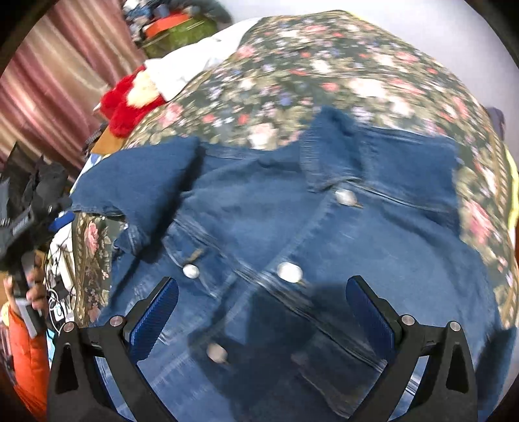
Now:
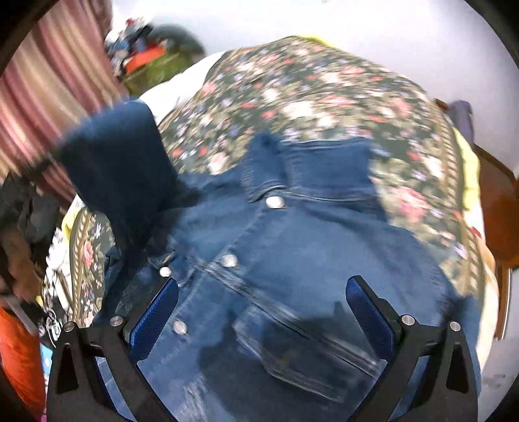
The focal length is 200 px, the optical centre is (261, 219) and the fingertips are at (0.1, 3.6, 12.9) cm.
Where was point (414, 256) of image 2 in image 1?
[480, 280]
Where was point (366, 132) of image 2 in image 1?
[442, 130]
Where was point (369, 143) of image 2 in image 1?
[452, 145]
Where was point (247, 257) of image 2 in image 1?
[313, 269]
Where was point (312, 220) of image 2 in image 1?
[390, 227]
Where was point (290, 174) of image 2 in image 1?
[364, 165]
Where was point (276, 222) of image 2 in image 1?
[347, 224]
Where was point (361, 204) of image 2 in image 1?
[443, 216]
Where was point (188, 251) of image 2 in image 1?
[225, 248]
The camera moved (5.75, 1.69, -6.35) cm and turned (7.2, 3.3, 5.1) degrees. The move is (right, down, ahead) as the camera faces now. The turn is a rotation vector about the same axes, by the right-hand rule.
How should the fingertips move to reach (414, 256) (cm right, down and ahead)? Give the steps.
In image 1: (480, 280)
Lens distortion: too large to triangulate
Depth ≈ 16.7 cm
Right of the camera ≈ 16.6 cm
Down from the camera ≈ 4.1 cm
From the fingertips = (right, down, depth) - fingertips = (16.6, 4.1, 16.7) - (0.1, 3.6, 12.9) = (16.5, 0.5, 3.8) cm
Would closing now pinch that exact spot? no
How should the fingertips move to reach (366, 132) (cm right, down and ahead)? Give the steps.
In image 1: (442, 130)
Lens distortion: too large to triangulate
Depth ≈ 25.1 cm
Right of the camera ≈ 15.9 cm
Down from the camera ≈ -13.1 cm
From the fingertips = (right, down, depth) - fingertips = (15.9, -13.1, 25.1) - (0.1, 3.6, 12.9) = (15.8, -16.7, 12.2) cm
Would closing now pinch that exact spot? no
